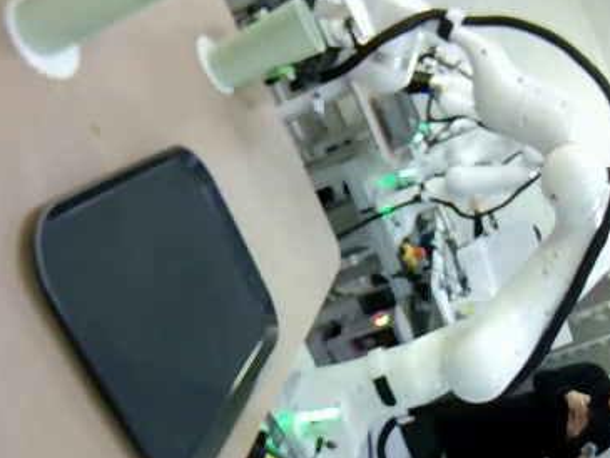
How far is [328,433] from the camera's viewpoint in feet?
3.317

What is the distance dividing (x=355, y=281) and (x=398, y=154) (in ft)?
2.172

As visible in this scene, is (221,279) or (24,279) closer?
(24,279)

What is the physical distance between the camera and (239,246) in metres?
0.738

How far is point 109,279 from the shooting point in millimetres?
499

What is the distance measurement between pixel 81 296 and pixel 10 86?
0.620 feet

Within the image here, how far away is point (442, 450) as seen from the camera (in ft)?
8.037

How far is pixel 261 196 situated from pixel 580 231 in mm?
493

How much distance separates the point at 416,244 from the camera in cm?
256.1

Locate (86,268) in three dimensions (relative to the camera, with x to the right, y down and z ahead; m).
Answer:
(-0.178, 0.030, 0.476)

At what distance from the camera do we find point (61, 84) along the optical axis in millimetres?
531

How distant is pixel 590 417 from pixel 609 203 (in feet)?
5.483

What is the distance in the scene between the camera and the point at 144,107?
0.661 meters

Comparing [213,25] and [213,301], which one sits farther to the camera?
[213,25]

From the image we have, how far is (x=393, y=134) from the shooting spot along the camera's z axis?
234.1 cm

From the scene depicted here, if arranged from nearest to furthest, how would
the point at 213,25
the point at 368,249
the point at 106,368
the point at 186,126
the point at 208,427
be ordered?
the point at 106,368
the point at 208,427
the point at 186,126
the point at 213,25
the point at 368,249

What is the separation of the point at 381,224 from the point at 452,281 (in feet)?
1.773

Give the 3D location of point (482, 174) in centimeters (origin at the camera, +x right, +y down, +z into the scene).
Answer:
(68.2, -21.8, 229.3)

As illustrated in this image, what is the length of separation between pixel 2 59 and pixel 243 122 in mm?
497

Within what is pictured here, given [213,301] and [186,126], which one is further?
[186,126]

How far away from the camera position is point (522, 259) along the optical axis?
8.172 feet

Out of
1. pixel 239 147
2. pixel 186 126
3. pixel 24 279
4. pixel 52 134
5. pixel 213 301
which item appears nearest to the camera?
pixel 24 279

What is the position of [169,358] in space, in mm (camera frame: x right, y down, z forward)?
(-123, 116, 535)
